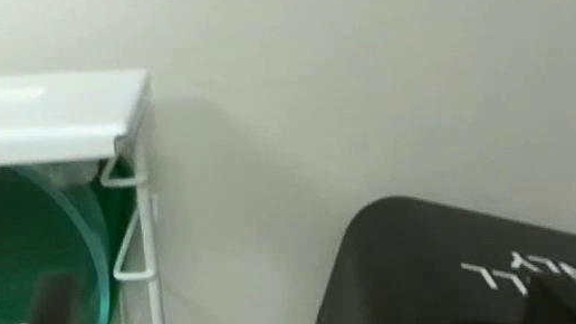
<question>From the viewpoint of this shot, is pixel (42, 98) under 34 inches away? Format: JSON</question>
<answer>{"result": true}</answer>
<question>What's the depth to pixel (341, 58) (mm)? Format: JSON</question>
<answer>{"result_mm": 433}</answer>
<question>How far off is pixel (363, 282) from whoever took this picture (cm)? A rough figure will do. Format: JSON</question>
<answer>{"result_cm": 37}</answer>
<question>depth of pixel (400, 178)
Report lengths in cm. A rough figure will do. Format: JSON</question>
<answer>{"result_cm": 46}</answer>
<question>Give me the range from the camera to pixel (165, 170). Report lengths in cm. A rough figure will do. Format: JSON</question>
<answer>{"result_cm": 45}</answer>
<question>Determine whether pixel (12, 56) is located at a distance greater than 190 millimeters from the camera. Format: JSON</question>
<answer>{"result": true}</answer>
